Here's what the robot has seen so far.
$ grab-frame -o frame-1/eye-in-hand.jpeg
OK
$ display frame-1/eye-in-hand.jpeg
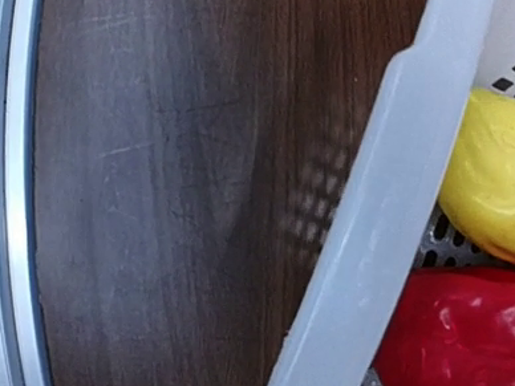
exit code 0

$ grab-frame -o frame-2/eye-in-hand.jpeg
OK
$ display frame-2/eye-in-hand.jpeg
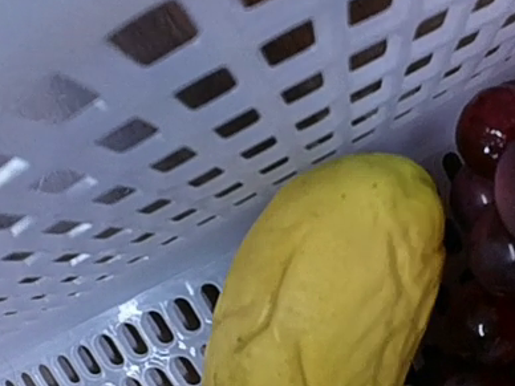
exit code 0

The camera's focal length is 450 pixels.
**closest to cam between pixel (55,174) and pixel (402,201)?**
Pixel (55,174).

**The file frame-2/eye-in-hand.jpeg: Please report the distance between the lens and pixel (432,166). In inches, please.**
4.6 inches.

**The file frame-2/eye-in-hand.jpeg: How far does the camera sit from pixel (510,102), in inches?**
3.1 inches.

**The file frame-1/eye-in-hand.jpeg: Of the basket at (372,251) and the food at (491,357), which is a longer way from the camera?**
The food.

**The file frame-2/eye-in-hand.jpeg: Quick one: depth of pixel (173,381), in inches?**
5.0 inches.

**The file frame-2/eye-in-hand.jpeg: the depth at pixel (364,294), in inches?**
2.8 inches.

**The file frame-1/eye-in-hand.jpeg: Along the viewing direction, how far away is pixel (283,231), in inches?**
7.2 inches.

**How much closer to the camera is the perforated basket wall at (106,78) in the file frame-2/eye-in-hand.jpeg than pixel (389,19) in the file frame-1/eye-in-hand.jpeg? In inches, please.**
5.7 inches.

